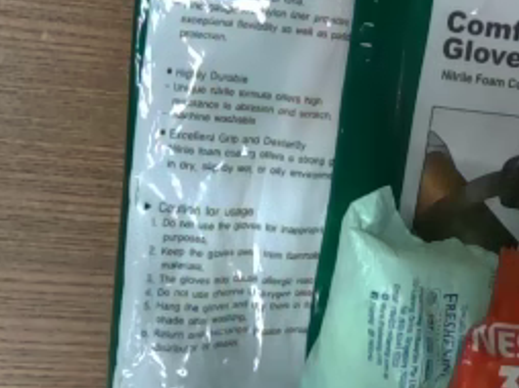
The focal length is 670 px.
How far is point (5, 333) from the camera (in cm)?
17.6
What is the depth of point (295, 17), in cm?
16.6
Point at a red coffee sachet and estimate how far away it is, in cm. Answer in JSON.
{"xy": [511, 378], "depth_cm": 13.9}
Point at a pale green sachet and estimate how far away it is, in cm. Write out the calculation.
Pixel: (379, 340)
Edges: (321, 331), (452, 369)
Size in the image = √((452 - 321)² + (369 - 331)²) = 136 px
Real size ≈ 3.1 cm
Depth = focal length · real size / size in the image = 670 · 3.1 / 136 = 15.3 cm
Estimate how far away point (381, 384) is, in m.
0.145
